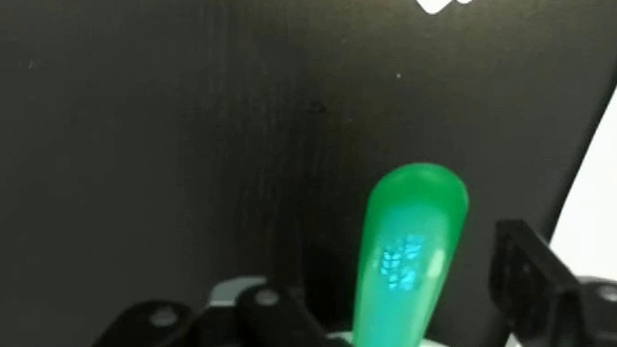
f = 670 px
> does the surface at (230,129) exceed 50 cm in distance from the camera
no
> Please tell me the depth of the surface at (123,171) as seen from the camera.
23.6 cm
> Distance of the surface at (231,147) relative to the surface at (123,171)?
3.9 cm
> Is the surface at (610,88) in excess of 33 cm from the lens?
no
> Give me the depth of the surface at (319,274).
24.3 cm
